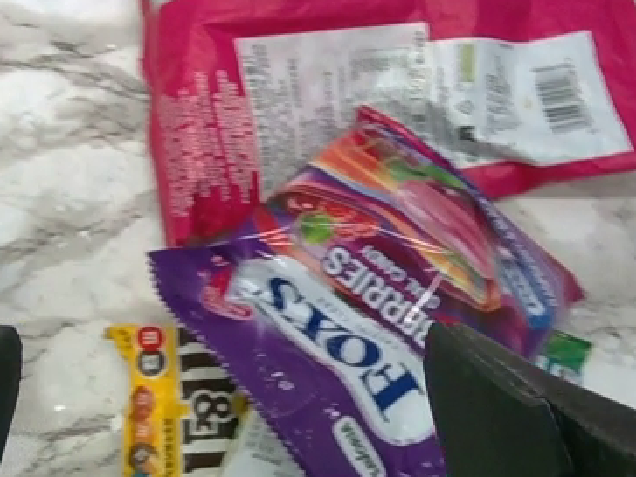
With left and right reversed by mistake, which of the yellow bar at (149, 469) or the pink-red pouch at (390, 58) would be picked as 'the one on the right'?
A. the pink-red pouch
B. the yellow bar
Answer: B
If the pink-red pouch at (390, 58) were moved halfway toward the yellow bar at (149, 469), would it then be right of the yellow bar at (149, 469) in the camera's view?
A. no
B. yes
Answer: B
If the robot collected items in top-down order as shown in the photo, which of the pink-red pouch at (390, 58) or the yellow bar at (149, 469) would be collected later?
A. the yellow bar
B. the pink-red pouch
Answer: A
